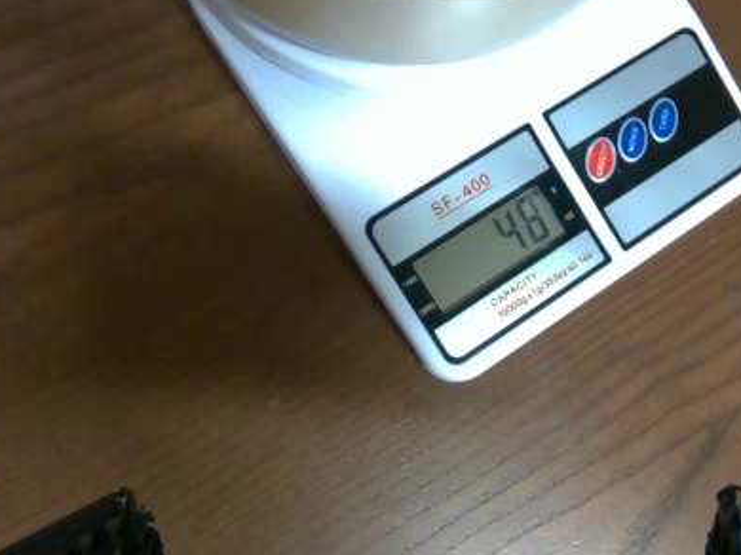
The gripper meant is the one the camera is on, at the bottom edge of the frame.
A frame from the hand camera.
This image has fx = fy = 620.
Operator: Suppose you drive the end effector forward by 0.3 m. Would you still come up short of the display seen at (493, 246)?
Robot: no
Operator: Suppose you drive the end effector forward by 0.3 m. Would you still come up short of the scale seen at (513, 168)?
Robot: no
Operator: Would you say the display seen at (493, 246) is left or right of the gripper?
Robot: right
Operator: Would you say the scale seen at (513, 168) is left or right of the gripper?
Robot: right
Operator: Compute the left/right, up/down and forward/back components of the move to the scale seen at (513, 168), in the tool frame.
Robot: right 0.027 m, up 0.027 m, forward 0.138 m
